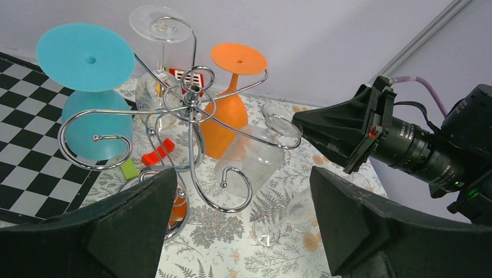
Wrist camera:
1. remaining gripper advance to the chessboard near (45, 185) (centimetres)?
approximately 13.3 centimetres
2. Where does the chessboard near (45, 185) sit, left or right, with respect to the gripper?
left
